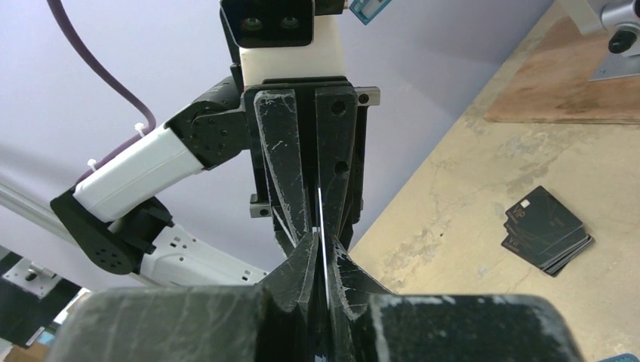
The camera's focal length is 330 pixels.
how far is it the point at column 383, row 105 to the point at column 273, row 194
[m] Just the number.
0.560
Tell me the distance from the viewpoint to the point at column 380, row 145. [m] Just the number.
0.736
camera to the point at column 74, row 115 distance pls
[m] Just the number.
0.637
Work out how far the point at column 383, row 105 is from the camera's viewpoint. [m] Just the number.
0.713
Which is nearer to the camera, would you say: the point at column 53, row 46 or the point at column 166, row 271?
point at column 166, row 271
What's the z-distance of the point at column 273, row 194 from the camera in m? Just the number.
0.206
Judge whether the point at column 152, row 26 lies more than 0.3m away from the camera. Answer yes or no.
Yes.
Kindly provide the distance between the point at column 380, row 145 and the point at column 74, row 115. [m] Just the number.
0.626
